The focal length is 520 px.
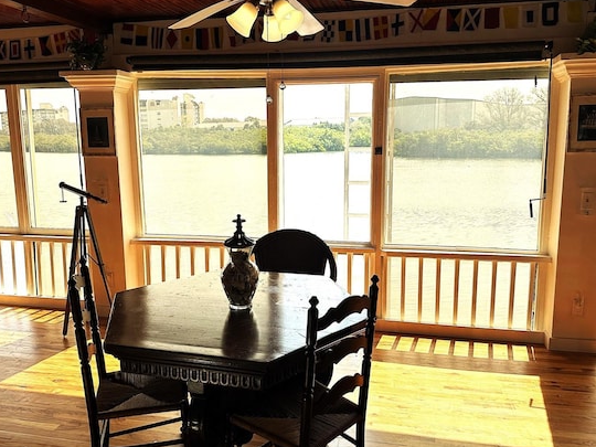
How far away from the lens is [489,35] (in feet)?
11.9

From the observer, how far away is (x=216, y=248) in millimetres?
4308

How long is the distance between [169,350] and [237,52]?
8.92ft

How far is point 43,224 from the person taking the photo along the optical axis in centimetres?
471

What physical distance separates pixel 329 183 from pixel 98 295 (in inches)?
85.5

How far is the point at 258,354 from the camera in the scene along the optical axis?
190 centimetres

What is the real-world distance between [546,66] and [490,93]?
407 millimetres

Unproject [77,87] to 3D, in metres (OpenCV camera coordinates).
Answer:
(-1.77, -1.09, 4.14)

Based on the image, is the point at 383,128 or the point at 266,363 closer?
the point at 266,363

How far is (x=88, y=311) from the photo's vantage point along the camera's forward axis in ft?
8.26

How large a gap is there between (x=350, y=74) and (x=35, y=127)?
2.79 m

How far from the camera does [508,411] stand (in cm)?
291

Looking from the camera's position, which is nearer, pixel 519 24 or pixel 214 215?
pixel 519 24

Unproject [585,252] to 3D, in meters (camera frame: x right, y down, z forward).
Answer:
(1.98, 0.20, 3.58)

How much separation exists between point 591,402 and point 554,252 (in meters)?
1.06

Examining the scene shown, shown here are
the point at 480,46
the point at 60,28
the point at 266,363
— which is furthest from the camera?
the point at 60,28

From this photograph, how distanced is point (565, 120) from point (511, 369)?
171 cm

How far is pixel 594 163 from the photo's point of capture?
3466 millimetres

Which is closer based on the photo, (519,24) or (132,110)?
(519,24)

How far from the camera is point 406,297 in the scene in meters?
4.11

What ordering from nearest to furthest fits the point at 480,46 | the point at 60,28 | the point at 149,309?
1. the point at 149,309
2. the point at 480,46
3. the point at 60,28

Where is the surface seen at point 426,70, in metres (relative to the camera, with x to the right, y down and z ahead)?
(0.95, -1.14, 3.82)

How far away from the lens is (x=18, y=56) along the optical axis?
14.3 feet
